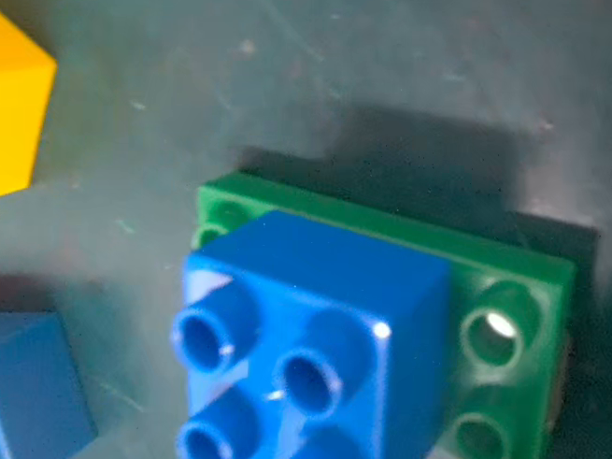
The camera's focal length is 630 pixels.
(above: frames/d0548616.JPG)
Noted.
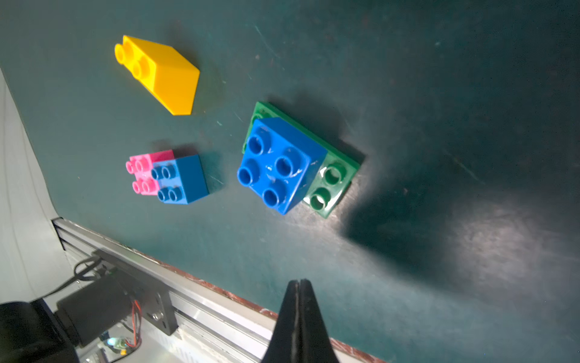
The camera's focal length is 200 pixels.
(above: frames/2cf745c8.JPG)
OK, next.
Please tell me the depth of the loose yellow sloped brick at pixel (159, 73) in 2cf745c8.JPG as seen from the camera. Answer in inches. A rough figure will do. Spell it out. five inches
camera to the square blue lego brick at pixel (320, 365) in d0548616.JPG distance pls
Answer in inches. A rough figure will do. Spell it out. three inches
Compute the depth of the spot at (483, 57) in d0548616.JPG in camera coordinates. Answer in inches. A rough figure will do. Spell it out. four inches
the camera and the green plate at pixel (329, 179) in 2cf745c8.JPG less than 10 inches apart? yes
